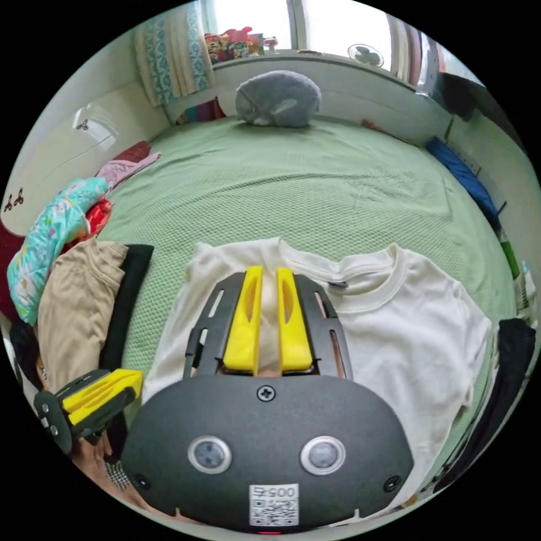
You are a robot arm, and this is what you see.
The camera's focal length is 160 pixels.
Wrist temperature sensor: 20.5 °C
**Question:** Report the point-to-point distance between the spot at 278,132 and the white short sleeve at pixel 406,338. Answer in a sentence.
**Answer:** I get 72.0 cm.

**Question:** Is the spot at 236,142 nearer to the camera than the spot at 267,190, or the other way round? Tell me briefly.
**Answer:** Going with the spot at 267,190.

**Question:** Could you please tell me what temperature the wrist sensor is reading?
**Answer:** 20.5 °C

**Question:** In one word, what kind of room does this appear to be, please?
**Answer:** Bedroom

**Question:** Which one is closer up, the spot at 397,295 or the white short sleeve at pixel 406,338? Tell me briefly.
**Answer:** the white short sleeve at pixel 406,338

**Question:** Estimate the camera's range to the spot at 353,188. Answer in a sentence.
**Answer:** I'd say 27.0 cm.

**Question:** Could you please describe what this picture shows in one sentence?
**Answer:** A fisheye view shows a black gripper with yellow fingers over a white shirt laid on a green-covered bed, with other clothes piled at the sides and a grey plush-looking cushion near the windows.

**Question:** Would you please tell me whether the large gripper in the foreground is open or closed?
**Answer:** Slightly open

